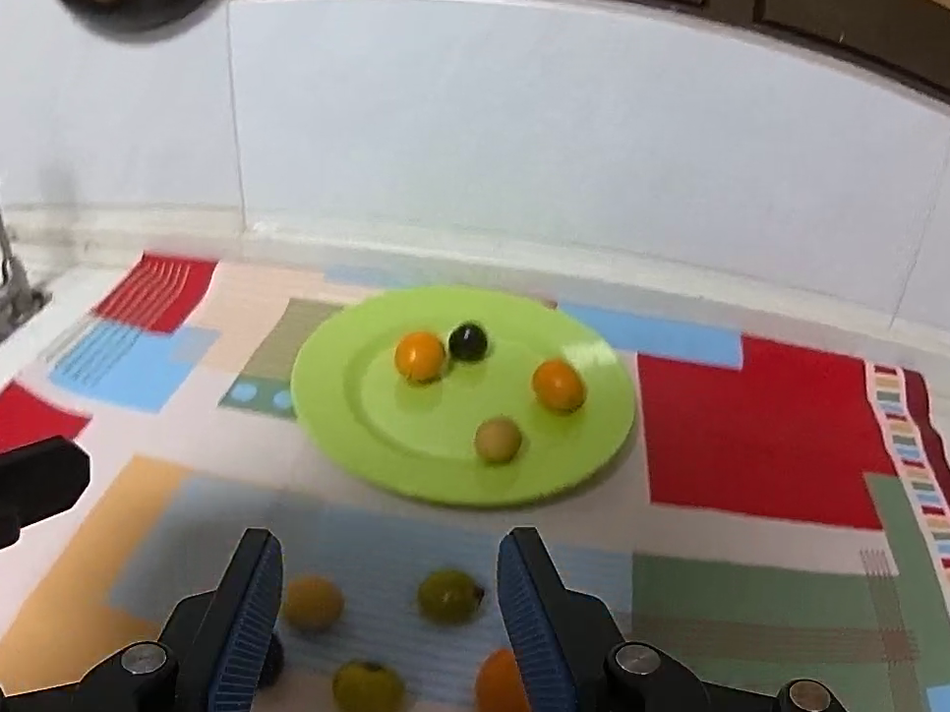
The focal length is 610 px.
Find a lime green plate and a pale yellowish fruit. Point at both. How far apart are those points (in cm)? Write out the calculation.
Lime green plate: at (538, 473), depth ≈ 32.2 cm
Pale yellowish fruit: at (499, 441), depth ≈ 33.0 cm
Gap across the image ≈ 2.7 cm
Depth gap = 33.0 − 32.2 = 0.8 cm
Distance = √(gap across the image² + depth gap²) = √(2.7² + 0.8²) = 2.8 cm
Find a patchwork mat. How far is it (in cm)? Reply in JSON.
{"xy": [756, 433], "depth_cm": 36.2}
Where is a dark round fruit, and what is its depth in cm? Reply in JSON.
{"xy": [466, 342], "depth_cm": 40.8}
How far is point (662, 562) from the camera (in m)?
0.286
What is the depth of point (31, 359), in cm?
40.5
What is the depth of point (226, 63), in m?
0.425
